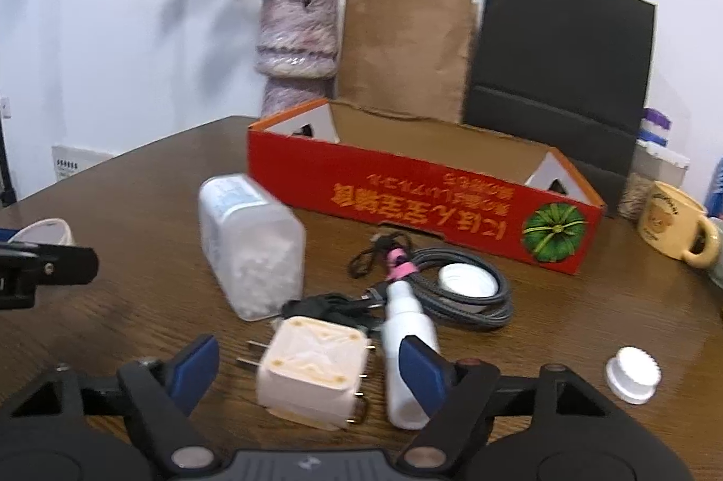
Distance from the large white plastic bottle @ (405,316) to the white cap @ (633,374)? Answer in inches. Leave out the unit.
6.3

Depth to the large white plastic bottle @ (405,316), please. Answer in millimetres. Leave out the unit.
206

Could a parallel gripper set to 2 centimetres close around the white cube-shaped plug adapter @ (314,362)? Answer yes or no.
no

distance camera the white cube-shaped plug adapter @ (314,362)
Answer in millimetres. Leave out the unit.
166

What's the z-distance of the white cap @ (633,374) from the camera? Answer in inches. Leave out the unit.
6.9

